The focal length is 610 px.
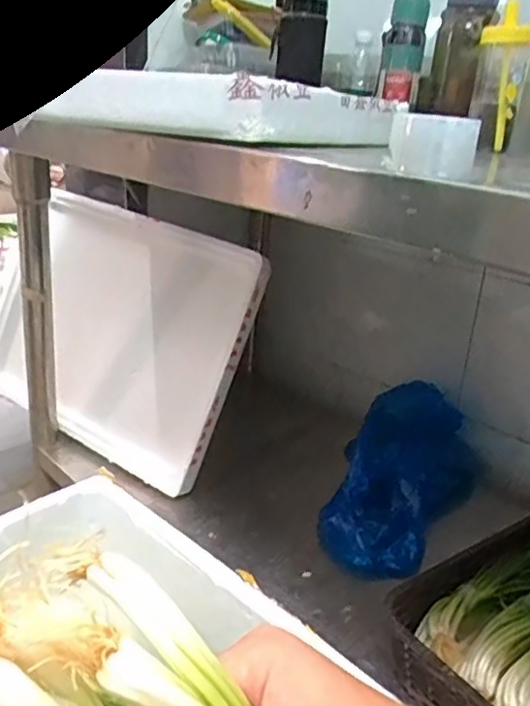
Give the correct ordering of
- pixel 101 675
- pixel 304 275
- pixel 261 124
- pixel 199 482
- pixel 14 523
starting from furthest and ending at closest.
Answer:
1. pixel 304 275
2. pixel 199 482
3. pixel 14 523
4. pixel 261 124
5. pixel 101 675

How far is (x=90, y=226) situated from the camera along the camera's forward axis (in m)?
1.164

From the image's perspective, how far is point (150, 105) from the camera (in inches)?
22.57

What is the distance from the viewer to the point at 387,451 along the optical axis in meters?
1.072

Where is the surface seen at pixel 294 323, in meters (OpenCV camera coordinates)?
(0.069, -0.069, 1.429)

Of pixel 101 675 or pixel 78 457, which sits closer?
pixel 101 675

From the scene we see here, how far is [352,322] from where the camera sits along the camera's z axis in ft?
4.357

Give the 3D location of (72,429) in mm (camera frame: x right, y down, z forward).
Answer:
(-365, 145, 1156)

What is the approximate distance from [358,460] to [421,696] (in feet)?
1.273

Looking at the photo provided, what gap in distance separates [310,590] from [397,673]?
0.529 feet

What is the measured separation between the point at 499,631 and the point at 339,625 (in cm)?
21.4

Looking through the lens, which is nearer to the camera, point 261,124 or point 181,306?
point 261,124

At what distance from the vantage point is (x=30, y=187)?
37.56 inches

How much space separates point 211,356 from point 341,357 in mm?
448

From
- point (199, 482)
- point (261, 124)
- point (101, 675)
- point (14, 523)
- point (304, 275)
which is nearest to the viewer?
point (101, 675)

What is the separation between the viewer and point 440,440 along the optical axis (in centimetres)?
116.1

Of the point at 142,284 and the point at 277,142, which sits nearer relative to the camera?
the point at 277,142

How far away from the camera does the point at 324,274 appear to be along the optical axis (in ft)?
4.305

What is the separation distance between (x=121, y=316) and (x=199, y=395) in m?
0.237

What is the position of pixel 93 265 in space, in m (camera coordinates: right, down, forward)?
(-0.330, -0.168, 1.169)

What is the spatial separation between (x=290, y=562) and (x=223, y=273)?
0.478m

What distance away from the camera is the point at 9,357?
128.0cm

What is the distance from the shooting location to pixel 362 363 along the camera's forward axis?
1.360 metres
